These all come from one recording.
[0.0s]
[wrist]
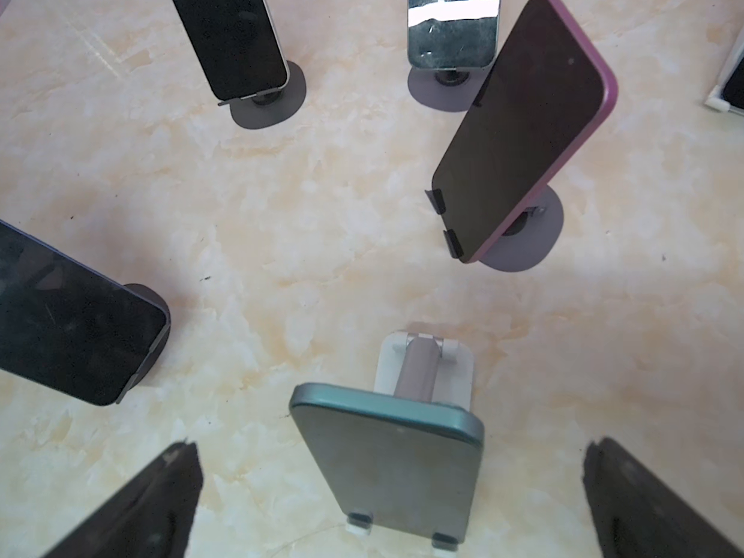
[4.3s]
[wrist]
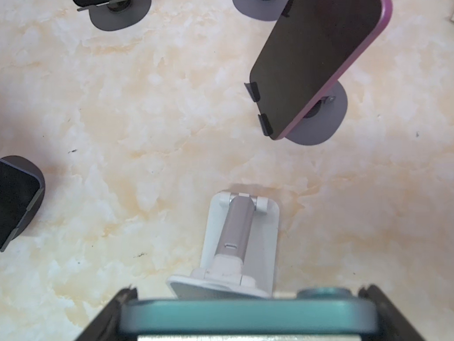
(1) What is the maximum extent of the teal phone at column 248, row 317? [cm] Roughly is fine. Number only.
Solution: 7
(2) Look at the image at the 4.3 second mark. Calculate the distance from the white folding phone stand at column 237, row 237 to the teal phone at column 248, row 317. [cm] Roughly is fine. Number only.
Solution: 15
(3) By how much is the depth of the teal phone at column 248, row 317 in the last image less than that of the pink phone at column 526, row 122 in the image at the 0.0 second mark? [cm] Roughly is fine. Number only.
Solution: 14
